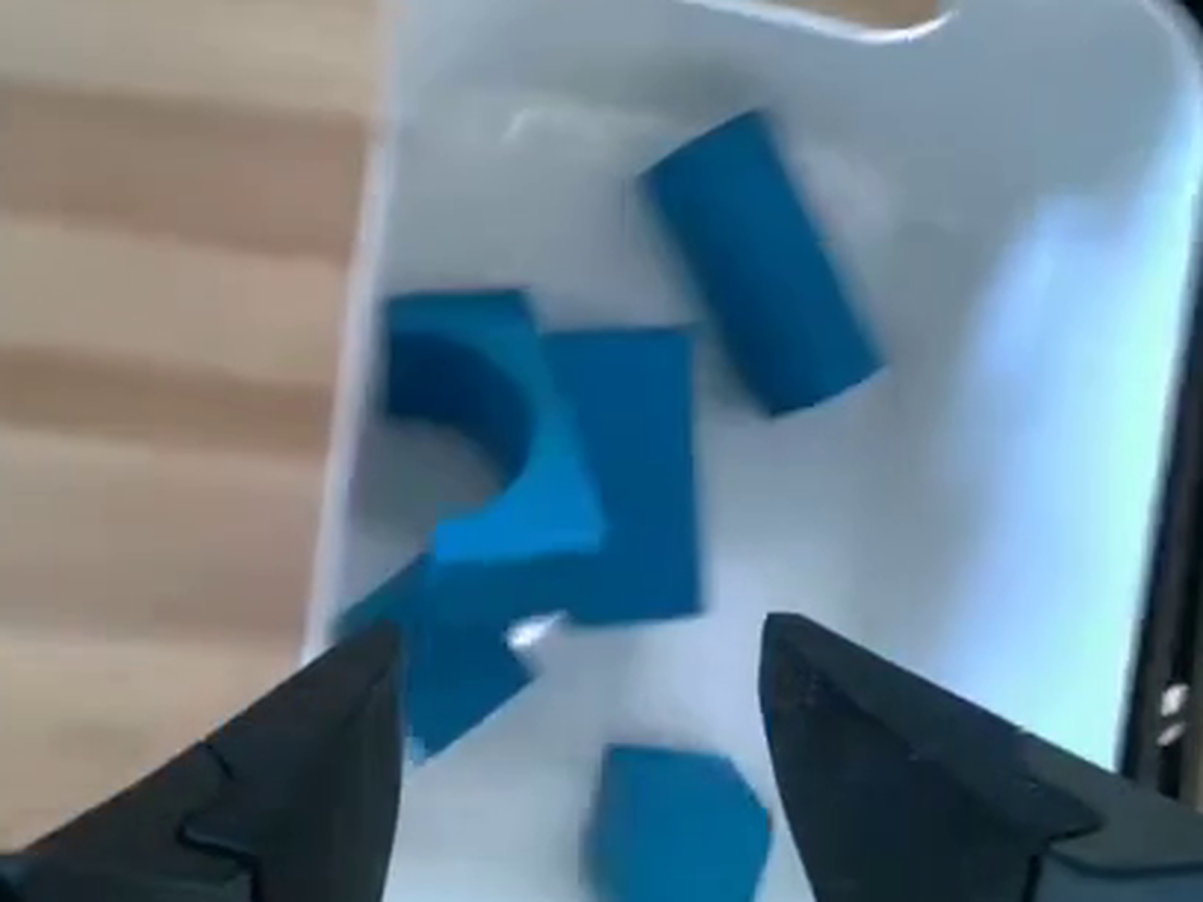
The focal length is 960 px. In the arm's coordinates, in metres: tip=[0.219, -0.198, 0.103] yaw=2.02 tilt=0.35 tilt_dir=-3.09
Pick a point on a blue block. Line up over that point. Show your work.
Blue block: at (756, 252)
Spot straight below the gripper: (510, 581)
Offset right in the image ≈ 0.059 m
Offset up in the image ≈ 0.068 m
Image right, in the arm's axes = (cos(yaw), sin(yaw)) = (cos(2.02), sin(2.02)) = (-0.434, 0.901)
Image up, in the arm's axes = (-sin(yaw), cos(yaw)) = (-0.901, -0.434)
Move = offset right * image right + offset up * image up = 0.059 * (-0.434, 0.901) + 0.068 * (-0.901, -0.434) = (-0.087, 0.024) m
Target = tip + move = (0.219, -0.198) + (-0.087, 0.024) = (0.132, -0.174) m
Distance to move = sqrt((-0.087)^2 + 0.024^2) = 0.090 m
Lined up already (within 0.02 m)? 0.090 >= 0.02, so no
